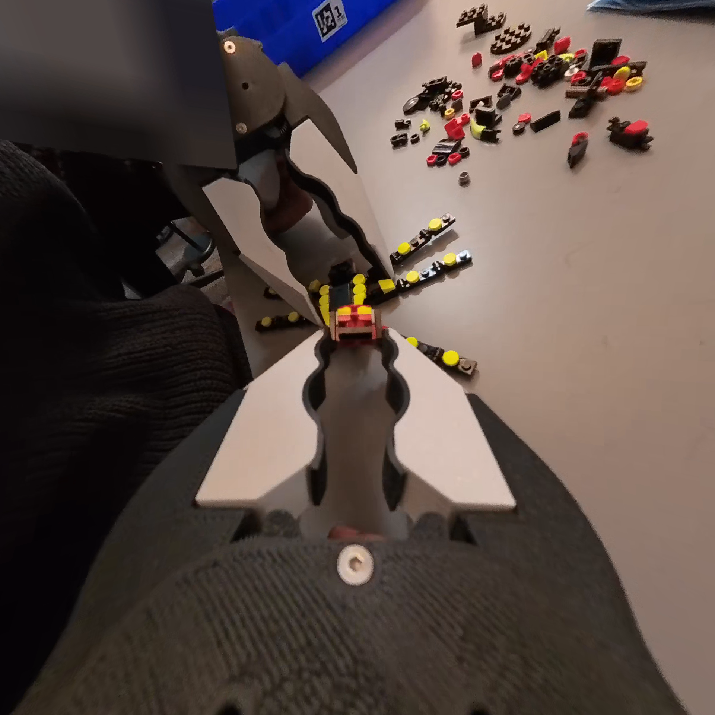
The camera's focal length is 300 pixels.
Tell me how far it is between the blue bin @ column 286, row 31 and the spot at pixel column 132, row 266. Give it in centimetres. Spell it out. Thirty-five centimetres
Tell me how far it is between the spot at pixel column 68, row 659 and the spot at pixel column 651, row 18. Give it in centimetres. Spell it out. Forty centimetres
Tell me how far it is between the spot at pixel column 2, row 645 and the spot at pixel column 62, row 336. Give it in centimetres. Spell it out. Thirteen centimetres
Tell me how far it is between the spot at pixel column 78, row 234 and the spot at pixel column 366, row 125. Give it in centimetres. Spell it out. Twenty-seven centimetres
Please tell me the depth of the blue bin @ column 286, row 31 as seen from the camera. Give it in centimetres. Spell it out. Thirty-seven centimetres
At what distance from the camera does the spot at pixel column 68, row 659 appear in centimetres? Spell it out. Four centimetres
How far into the scene is the spot at pixel column 651, row 18, counting from the camera in centimetres? Spell it out. Twenty-one centimetres
